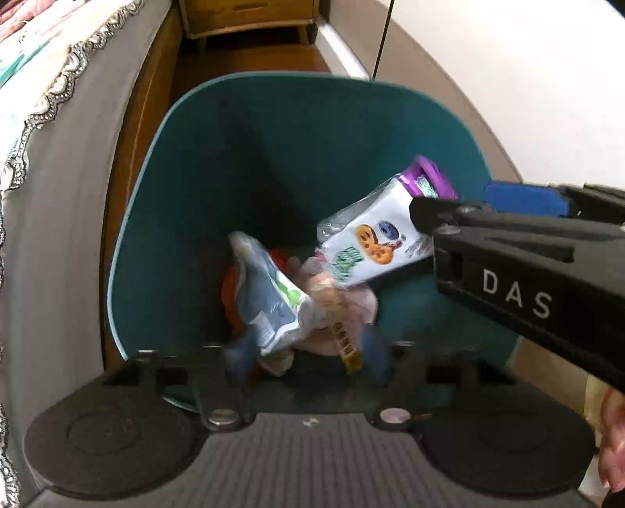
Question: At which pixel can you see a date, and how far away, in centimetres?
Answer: I don't see a date.

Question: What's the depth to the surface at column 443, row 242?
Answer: ~9 cm

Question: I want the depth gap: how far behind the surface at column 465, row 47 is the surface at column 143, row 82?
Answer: ~13 cm

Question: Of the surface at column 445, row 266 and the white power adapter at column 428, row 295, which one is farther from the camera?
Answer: I'd need a view that shows the white power adapter, and this one doesn't.

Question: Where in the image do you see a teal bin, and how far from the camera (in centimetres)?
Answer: column 164, row 164, 16 cm

